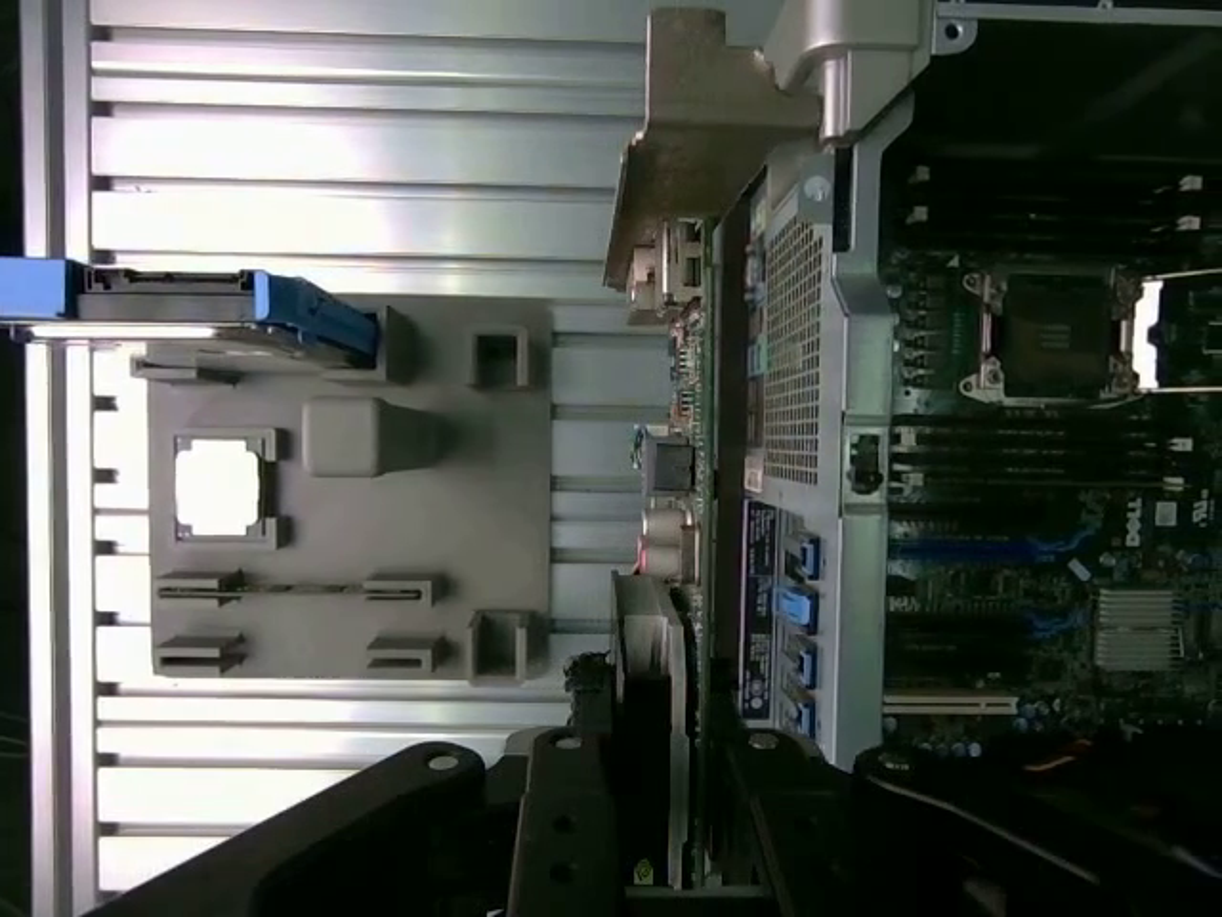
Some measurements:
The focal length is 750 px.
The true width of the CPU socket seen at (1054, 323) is 8.1 centimeters.
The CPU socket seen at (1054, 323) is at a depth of 39.8 centimeters.
